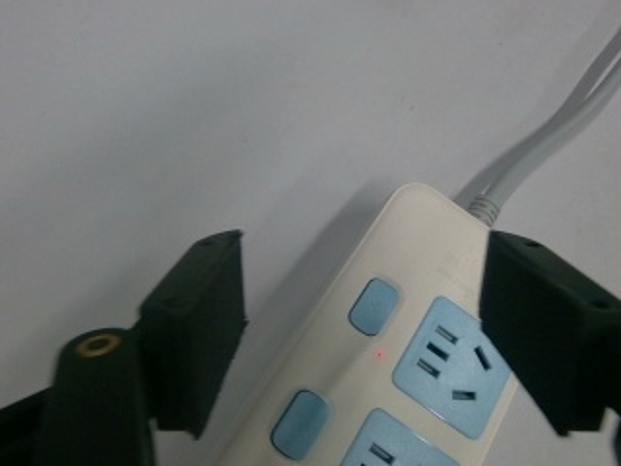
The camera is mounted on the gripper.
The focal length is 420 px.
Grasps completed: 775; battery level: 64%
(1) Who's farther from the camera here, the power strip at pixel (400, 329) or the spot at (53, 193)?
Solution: the spot at (53, 193)
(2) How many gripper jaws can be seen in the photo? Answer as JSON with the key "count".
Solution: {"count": 2}
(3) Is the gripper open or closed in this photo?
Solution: The gripper is open.
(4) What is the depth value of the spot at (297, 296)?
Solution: roughly 165 millimeters
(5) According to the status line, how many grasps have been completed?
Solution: 775 grasps
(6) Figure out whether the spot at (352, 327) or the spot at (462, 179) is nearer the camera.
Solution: the spot at (352, 327)
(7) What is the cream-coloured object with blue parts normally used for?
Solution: It is used to plug several electrical devices into one power source.
